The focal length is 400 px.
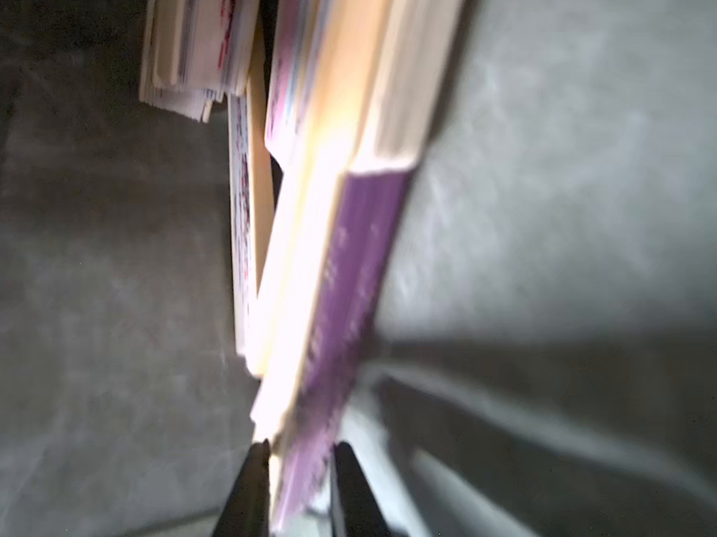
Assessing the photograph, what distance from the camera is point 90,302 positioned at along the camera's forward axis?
0.15 m

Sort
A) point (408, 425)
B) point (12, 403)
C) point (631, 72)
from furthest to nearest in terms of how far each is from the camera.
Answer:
point (12, 403)
point (408, 425)
point (631, 72)

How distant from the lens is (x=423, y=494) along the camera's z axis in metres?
0.09

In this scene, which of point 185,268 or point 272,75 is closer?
point 272,75

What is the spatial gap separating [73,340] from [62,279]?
0.02 meters

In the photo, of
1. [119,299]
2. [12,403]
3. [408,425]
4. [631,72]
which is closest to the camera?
[631,72]

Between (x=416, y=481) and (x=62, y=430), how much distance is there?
117 mm

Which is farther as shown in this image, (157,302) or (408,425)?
(157,302)

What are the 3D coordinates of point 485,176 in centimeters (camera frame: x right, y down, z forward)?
(1.8, -1.3, 6.3)

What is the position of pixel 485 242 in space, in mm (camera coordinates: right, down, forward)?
(19, -4, 66)

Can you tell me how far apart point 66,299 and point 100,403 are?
4.0 cm

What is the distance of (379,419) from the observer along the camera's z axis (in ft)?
0.34

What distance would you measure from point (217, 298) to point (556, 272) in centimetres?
15.4

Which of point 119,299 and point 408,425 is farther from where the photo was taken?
point 119,299

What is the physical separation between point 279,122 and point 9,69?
0.14m

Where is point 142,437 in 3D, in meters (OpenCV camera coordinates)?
(-0.080, 0.058, 0.143)

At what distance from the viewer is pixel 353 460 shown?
89 millimetres

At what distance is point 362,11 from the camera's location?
0.06m

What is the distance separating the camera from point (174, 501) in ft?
0.47

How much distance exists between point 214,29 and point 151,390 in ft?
0.41

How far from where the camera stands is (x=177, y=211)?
0.18 m

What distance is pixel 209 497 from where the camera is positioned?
15.2cm

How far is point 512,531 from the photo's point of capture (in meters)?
0.07
